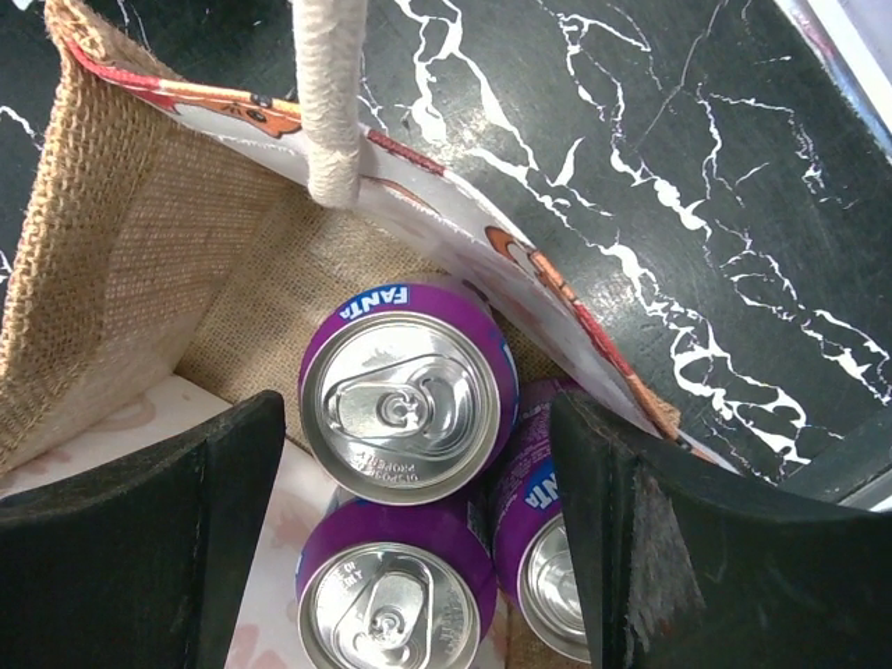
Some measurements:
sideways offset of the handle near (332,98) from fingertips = 1.0 centimetres to the left
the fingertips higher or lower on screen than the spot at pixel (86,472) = higher
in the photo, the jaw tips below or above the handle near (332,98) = below
